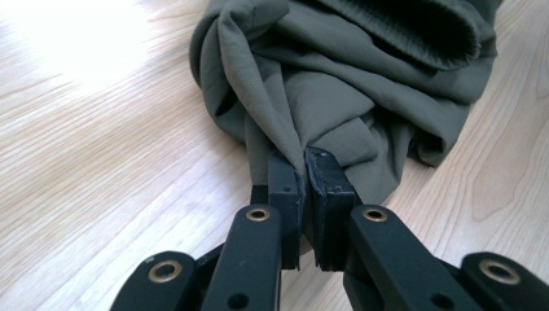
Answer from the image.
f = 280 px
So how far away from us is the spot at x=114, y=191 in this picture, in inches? The camera is 5.2 in from the spot at x=114, y=191.
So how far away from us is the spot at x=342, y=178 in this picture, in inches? The camera is 3.3 in from the spot at x=342, y=178.
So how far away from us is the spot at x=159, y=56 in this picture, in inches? The camera is 6.8 in from the spot at x=159, y=56.
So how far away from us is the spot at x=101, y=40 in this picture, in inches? The camera is 6.7 in from the spot at x=101, y=40.
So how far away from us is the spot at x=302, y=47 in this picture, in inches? The camera is 5.4 in from the spot at x=302, y=47.
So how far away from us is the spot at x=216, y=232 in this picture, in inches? The camera is 5.1 in from the spot at x=216, y=232.
